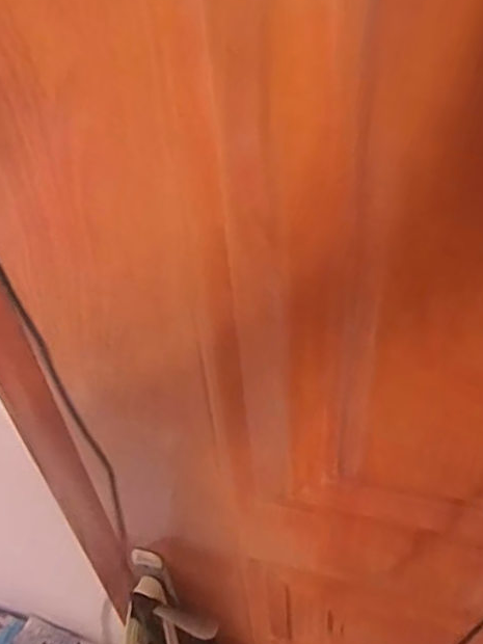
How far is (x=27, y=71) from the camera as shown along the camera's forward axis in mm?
352

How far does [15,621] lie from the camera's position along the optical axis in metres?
1.212

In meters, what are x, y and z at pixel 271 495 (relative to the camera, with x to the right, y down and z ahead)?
(0.030, 0.168, 0.587)

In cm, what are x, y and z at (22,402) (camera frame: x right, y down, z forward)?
(-22.3, 8.3, 64.0)

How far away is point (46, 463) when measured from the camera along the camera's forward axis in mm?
699

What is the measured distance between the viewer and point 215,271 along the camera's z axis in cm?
42.6

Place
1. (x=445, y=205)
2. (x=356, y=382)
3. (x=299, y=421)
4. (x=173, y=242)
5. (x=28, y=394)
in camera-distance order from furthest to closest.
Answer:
(x=28, y=394) > (x=299, y=421) > (x=356, y=382) > (x=173, y=242) > (x=445, y=205)

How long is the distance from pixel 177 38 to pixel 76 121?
0.084 metres

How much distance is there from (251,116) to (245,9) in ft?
0.181

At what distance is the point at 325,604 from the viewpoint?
0.747 metres

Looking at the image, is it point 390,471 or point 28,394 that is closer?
point 390,471

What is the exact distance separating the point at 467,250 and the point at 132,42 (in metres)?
0.215

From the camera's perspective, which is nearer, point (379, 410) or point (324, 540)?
point (379, 410)

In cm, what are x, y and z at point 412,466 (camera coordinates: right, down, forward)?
(14.6, 12.3, 50.9)

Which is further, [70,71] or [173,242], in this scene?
[173,242]

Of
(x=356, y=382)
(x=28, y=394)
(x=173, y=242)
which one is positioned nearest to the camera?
(x=173, y=242)

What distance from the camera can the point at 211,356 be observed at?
48.5 centimetres

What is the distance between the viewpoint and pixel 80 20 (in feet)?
1.058

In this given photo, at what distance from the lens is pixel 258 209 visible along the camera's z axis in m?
0.376

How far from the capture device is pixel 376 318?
1.351 feet

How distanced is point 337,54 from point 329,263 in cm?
12.8

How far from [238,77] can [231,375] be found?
0.806ft

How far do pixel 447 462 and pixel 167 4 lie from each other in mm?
388
